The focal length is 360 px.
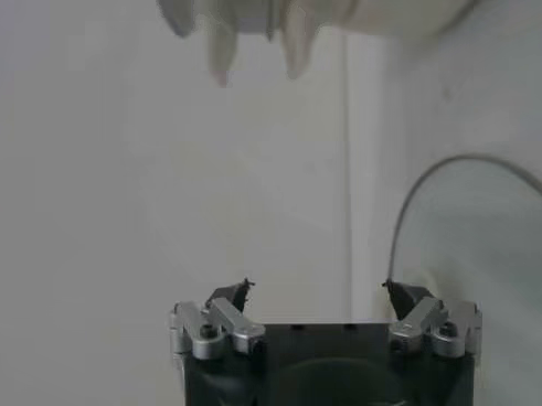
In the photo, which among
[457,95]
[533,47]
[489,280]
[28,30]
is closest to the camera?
[533,47]

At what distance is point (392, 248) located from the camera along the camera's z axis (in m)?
0.41

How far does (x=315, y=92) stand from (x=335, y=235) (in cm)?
24.4

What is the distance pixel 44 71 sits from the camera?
565 millimetres

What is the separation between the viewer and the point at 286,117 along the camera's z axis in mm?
603

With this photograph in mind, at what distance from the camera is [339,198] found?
1.993ft

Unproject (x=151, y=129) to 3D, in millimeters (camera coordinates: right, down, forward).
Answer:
(-185, -115, 583)

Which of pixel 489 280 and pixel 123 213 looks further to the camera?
pixel 123 213

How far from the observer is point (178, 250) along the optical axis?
1.939 feet

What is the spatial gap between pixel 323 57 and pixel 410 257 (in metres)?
0.38

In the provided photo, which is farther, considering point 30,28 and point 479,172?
point 30,28

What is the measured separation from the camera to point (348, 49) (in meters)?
0.58

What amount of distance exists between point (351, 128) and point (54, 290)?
518 mm

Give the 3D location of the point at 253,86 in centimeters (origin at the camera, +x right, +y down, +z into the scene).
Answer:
(-2.8, -19.0, 59.7)

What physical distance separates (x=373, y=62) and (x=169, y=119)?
321mm

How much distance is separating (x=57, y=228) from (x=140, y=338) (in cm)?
21.0

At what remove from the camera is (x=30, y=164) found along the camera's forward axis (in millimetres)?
566

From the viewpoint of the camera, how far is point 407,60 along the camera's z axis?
36.6 centimetres

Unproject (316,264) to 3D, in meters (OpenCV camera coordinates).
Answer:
(0.078, 0.104, 0.614)

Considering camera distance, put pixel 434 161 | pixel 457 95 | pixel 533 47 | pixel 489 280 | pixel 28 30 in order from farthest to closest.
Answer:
pixel 28 30, pixel 434 161, pixel 457 95, pixel 489 280, pixel 533 47

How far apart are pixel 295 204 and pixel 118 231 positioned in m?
0.28

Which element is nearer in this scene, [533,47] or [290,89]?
[533,47]

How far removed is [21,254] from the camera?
22.30 inches
